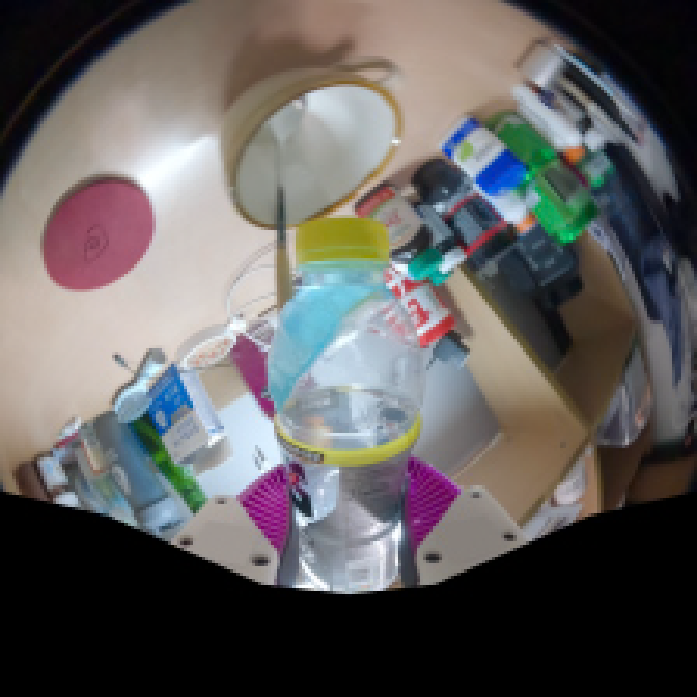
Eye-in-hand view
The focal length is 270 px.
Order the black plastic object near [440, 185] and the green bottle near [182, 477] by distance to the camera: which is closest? black plastic object
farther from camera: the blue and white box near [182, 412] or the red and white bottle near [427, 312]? red and white bottle
